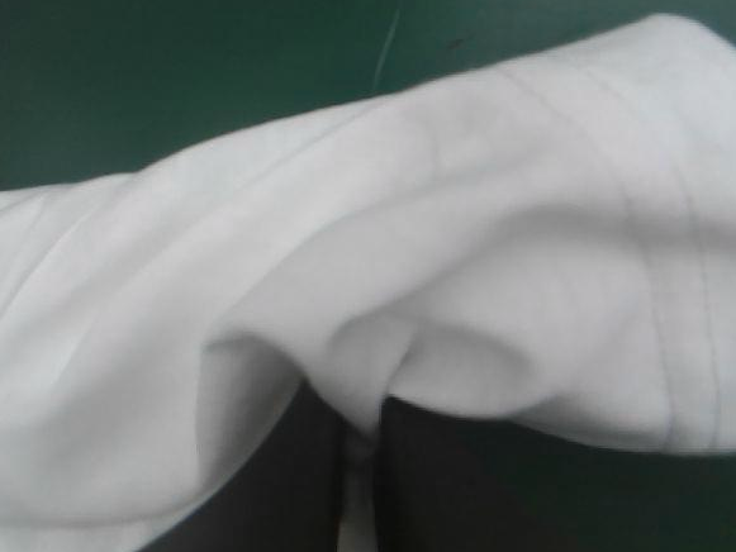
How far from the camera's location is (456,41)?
0.352 ft

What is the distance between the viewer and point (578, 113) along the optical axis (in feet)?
0.31

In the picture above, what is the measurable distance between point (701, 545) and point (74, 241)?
0.13 metres

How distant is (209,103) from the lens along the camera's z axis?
0.13 m

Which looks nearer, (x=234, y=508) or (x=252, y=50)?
(x=234, y=508)

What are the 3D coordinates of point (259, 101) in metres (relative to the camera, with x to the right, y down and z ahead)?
(-0.022, -0.036, 0.126)

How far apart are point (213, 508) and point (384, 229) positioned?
0.05 m

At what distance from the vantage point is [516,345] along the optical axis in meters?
0.10

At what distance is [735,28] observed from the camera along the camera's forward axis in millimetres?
92

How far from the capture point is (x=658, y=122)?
0.294 feet

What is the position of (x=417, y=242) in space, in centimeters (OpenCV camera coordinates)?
(0.8, -0.5, 9.7)

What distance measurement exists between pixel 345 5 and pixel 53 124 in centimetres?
8.2

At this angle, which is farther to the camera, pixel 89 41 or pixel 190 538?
pixel 89 41

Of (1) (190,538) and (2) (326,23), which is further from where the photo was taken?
(2) (326,23)

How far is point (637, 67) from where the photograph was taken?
0.09m

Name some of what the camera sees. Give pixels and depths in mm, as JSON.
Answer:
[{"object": "T-shirt", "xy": [368, 299], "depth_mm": 98}]

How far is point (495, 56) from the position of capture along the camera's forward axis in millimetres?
106

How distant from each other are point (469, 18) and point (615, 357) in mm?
60
